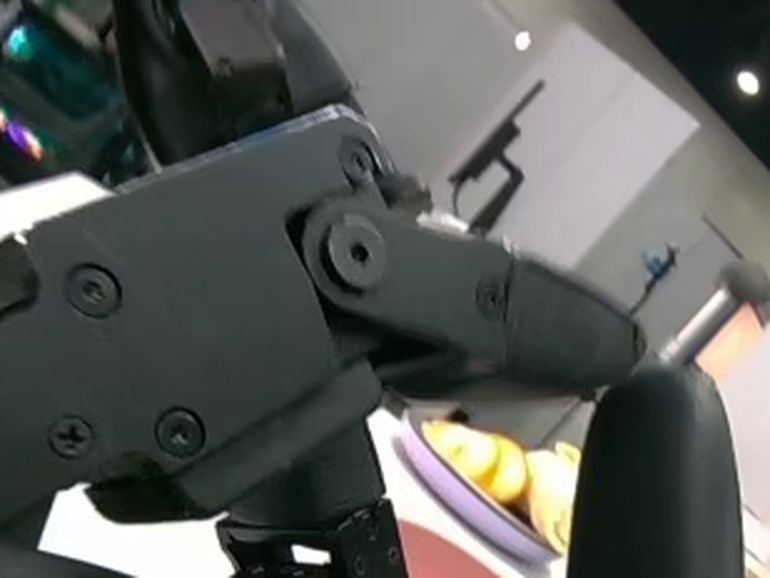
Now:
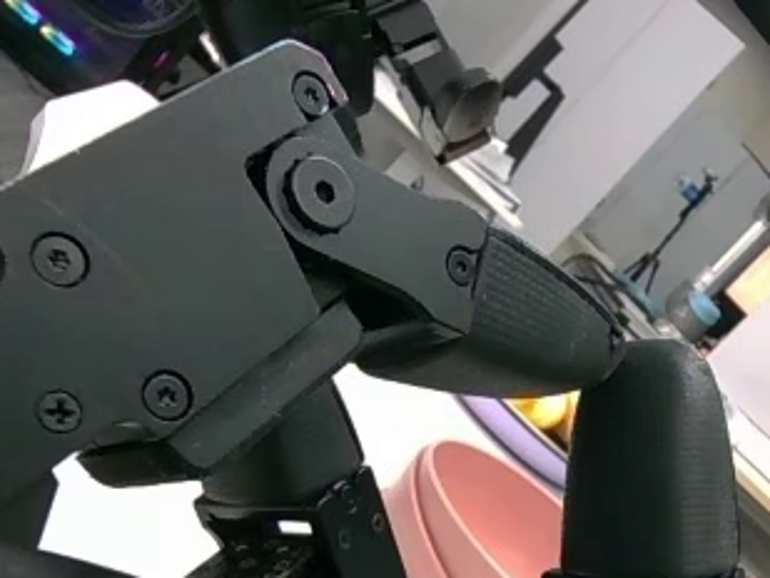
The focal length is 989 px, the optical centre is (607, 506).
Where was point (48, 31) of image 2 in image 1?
[13, 130]
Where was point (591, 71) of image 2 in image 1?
[550, 152]
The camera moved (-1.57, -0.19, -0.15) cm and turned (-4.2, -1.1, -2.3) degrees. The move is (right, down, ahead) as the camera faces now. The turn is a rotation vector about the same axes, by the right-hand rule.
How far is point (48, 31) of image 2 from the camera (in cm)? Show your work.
Same point in image 1: (13, 130)
Lens distortion: too large to triangulate
Depth ~ 235.6 cm
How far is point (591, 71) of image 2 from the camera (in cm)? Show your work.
Same point in image 1: (550, 152)
Lens distortion: small
Corrected for the turn = (550, 152) rotated by (4.2, 1.1, 2.3) degrees = (584, 66)
Shift in x = 584 - 591 = -7 px, too small to triangulate
Depth ~ 289.7 cm
